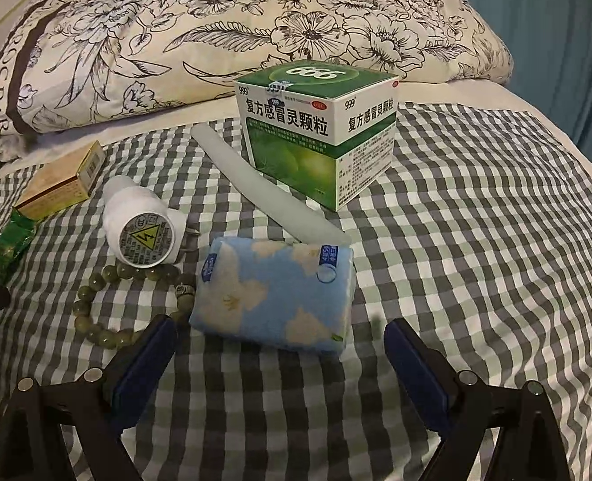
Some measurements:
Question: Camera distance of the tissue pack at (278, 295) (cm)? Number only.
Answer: 12.1

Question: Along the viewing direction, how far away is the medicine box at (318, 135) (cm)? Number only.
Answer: 14.4

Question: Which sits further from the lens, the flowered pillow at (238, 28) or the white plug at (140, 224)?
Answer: flowered pillow

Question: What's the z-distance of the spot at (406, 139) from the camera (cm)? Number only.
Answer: 22.8

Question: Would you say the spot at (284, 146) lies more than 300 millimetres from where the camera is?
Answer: No

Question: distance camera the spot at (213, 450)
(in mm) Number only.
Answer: 91

